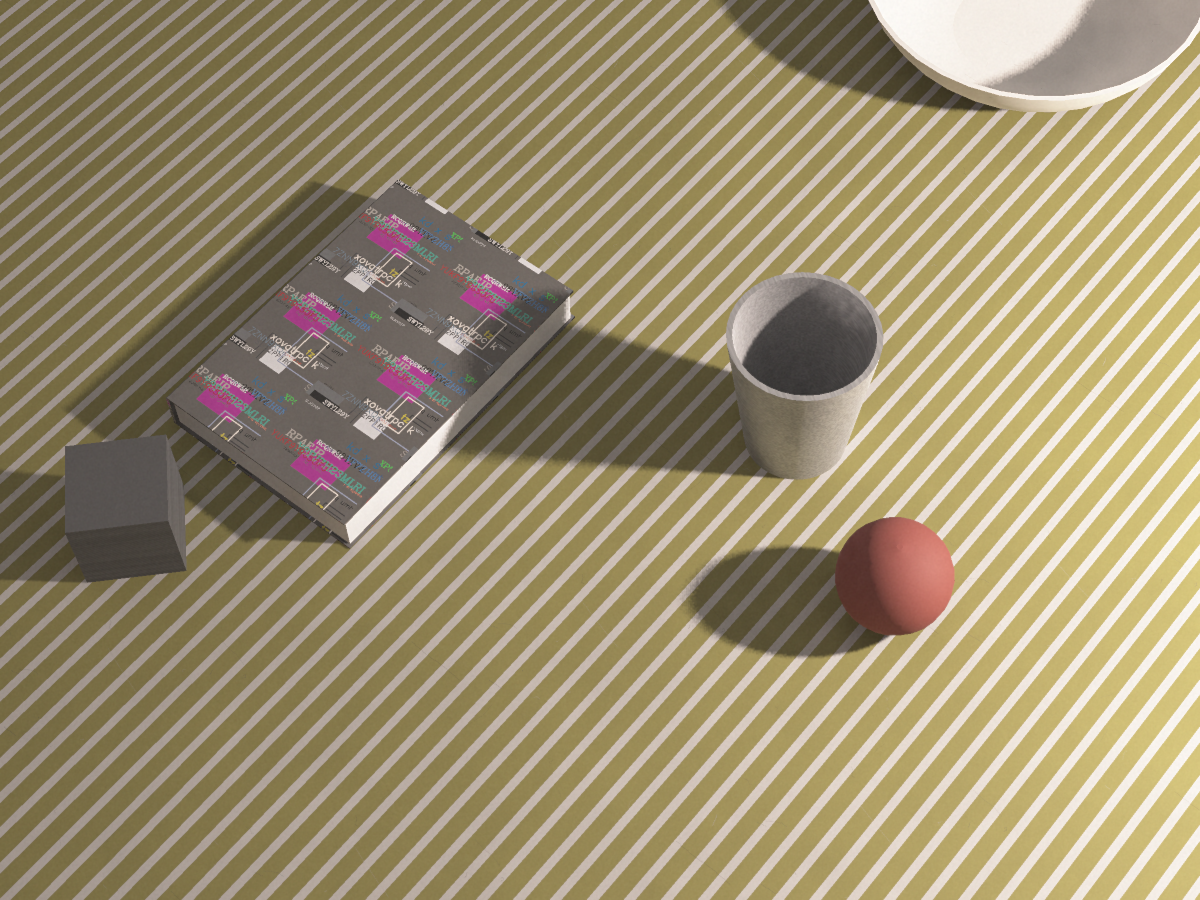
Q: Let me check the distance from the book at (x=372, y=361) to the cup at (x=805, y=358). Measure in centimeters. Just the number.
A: 22.1
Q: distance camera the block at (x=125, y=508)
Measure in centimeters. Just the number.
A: 109.5
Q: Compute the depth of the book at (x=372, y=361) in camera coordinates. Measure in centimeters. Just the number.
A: 116.8
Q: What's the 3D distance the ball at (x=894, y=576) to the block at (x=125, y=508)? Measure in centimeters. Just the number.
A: 36.8
